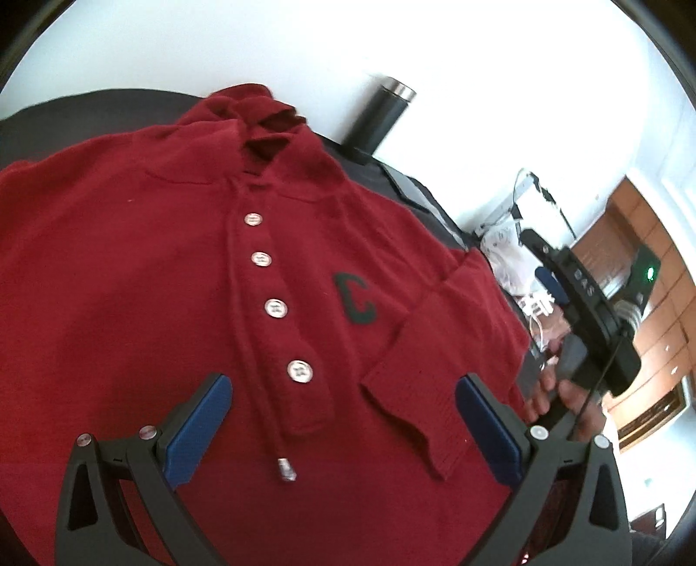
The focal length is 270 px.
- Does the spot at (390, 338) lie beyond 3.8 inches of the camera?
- Yes.
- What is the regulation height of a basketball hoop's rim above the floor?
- 10 feet (about 3.05 metres)
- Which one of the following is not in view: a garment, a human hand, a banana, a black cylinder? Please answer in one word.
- Banana
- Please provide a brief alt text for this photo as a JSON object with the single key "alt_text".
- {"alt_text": "A red buttoned garment spread on a dark surface, with a hand holding a black device at the right."}
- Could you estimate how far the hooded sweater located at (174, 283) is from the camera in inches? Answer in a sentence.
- I'd estimate 5.0 inches.
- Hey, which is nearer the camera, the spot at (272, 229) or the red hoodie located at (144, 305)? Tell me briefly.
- The red hoodie located at (144, 305), I think.
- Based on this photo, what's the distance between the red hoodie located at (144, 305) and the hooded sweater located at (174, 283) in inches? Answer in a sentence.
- My estimate is 0.9 inches.
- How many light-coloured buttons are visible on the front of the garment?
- Four buttons
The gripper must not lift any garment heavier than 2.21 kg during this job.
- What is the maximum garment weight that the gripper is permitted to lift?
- 2.21 kg
